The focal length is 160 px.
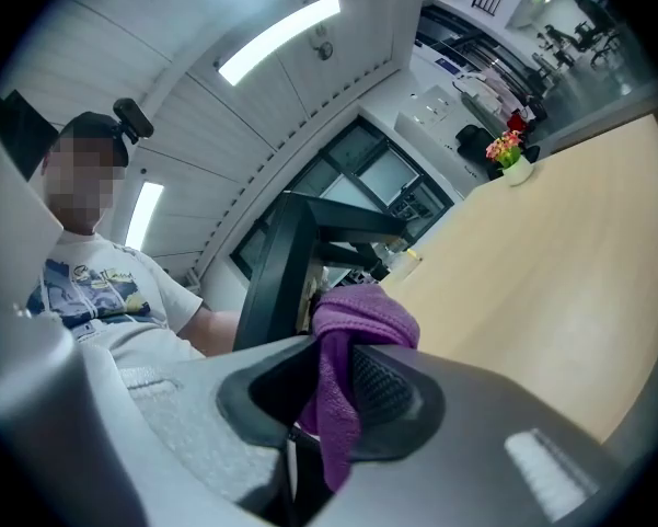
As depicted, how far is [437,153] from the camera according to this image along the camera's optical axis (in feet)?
5.33

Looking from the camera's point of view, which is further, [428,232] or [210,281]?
[210,281]

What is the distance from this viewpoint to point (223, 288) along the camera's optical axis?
2726mm

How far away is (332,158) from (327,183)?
0.43 m

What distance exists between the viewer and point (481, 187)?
0.70m

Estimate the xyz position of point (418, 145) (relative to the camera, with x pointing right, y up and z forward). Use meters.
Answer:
(1.192, 1.576, 1.764)

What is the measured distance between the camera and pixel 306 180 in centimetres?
259.6

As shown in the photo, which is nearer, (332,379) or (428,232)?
(332,379)

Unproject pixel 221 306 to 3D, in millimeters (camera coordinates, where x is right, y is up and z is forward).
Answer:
(-2008, -806, 2782)

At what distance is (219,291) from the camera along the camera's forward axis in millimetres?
2752

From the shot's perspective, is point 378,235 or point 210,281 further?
point 210,281

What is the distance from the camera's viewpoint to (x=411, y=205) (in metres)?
2.35

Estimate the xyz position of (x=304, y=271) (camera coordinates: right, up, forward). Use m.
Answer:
(-0.017, -0.005, 0.114)

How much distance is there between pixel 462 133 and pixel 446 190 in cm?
87.8

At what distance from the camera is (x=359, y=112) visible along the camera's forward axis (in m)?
2.10

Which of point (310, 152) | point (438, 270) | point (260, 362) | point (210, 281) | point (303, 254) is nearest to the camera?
point (260, 362)

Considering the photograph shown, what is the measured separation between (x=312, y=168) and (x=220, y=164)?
4.730 ft

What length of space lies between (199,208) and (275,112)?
5.197ft

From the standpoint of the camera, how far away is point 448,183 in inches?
74.66

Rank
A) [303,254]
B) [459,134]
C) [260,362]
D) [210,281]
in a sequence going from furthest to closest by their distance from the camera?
[210,281] → [459,134] → [303,254] → [260,362]

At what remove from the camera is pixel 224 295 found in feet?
8.98

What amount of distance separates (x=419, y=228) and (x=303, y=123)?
93.70 inches

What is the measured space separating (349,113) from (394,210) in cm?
170.3
